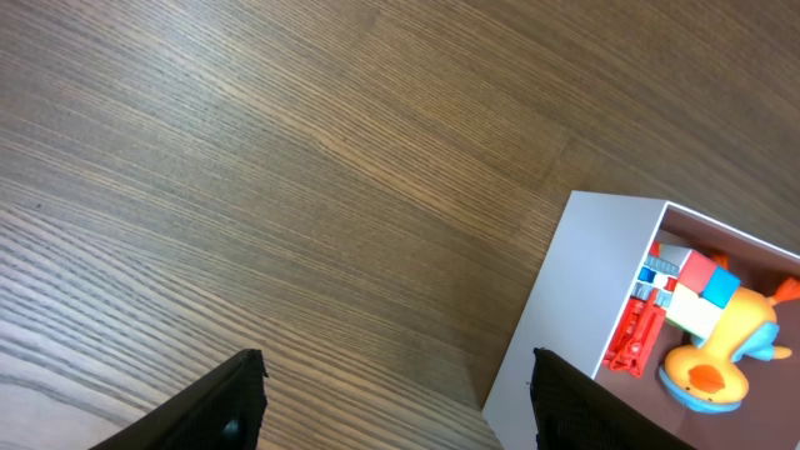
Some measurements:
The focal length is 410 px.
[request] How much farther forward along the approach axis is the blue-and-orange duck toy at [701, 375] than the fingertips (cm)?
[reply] 15.6 centimeters
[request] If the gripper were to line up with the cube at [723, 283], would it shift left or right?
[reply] right
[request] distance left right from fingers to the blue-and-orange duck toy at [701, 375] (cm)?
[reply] right by 23.1 centimeters
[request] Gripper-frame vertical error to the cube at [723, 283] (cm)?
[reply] down by 8.7 centimeters
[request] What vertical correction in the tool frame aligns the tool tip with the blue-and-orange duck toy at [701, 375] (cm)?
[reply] down by 16.6 centimeters
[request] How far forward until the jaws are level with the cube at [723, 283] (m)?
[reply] 0.165 meters
